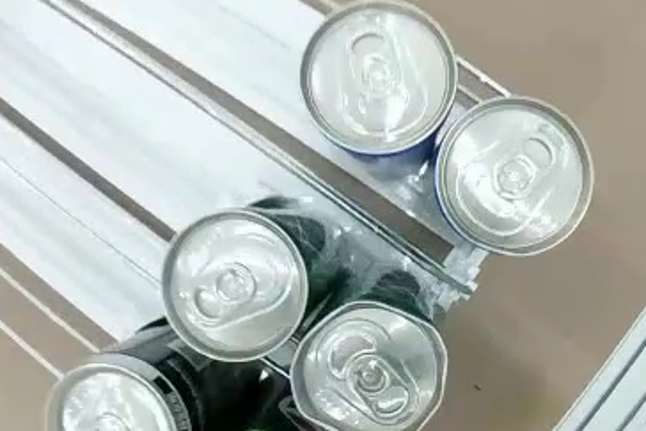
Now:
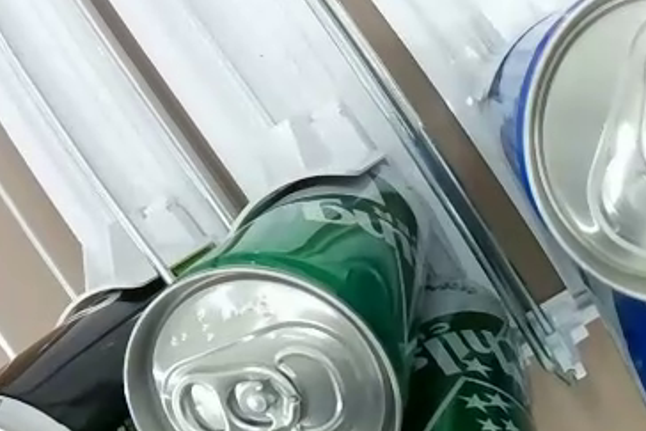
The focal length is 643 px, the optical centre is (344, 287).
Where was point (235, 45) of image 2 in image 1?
[181, 168]
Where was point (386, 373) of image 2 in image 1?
[288, 242]
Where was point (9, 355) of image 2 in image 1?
out of view
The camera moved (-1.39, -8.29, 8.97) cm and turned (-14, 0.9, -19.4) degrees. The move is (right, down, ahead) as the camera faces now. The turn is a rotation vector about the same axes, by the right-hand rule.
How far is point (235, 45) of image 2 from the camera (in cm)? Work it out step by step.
Same point in image 1: (181, 168)
Lens distortion: too large to triangulate
Depth ≈ 22.2 cm
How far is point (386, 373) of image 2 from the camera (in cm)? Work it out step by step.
Same point in image 1: (288, 242)
Lens distortion: small
With the camera's turn undone = (288, 242) rotated by (14, -0.9, 19.4) degrees = (321, 62)
Shift in y = 62 − 373 = -311 px
Pixels from centre = 62 − 287 = -225 px
Depth = (focal length × move down − pixels from centre × move ahead) / shift = (643 × (-8.29) − (-225) × 8.97) / (-311) = (-5330.47 − (-2018.25)) / (-311) = -3312.22 / (-311) = 10.7 cm
